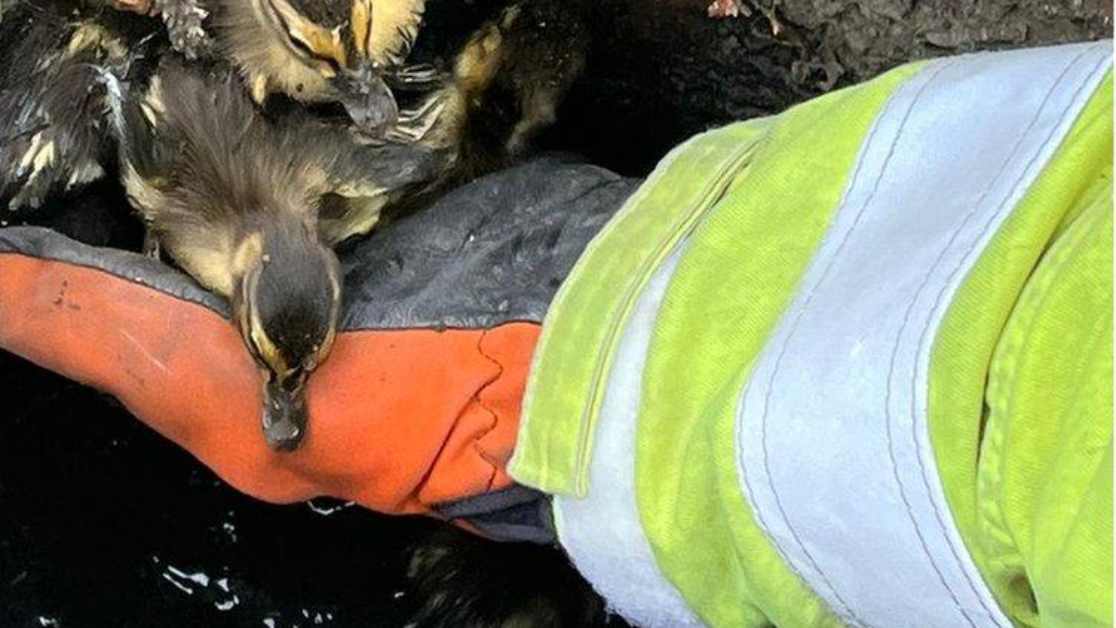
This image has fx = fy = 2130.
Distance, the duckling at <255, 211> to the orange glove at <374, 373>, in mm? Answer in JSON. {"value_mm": 75}
